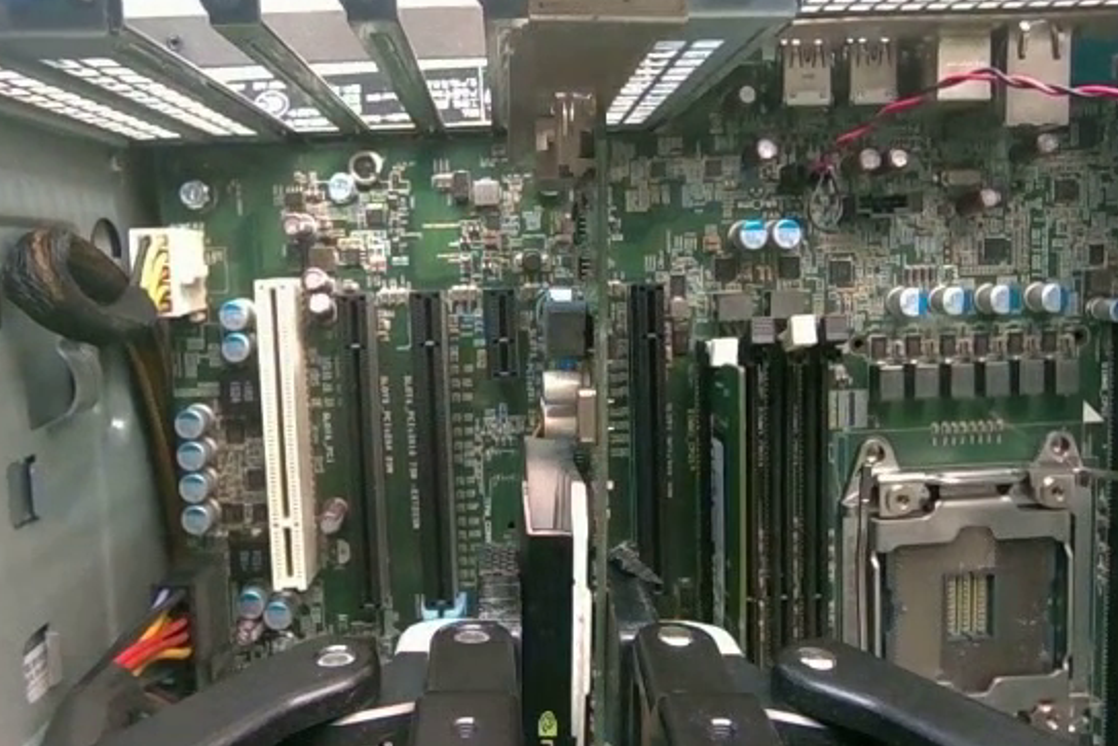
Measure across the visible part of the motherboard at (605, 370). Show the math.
True size: about 27.5 cm
Opposite edges: (173, 328), (1110, 420)
Size in the image = sqrt((1110 - 173)^2 + (420 - 328)^2) = 942 px
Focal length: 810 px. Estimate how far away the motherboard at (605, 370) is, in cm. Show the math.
Distance = focal length * true size / size in the image = 810 * 27.5 / 942 = 23.6 cm
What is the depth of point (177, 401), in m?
0.230
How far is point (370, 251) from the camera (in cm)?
23.0
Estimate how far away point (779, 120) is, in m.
0.225
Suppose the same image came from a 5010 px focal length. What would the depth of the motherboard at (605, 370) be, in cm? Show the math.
Distance = focal length * true size / size in the image = 5010 * 27.5 / 942 = 146.3 cm
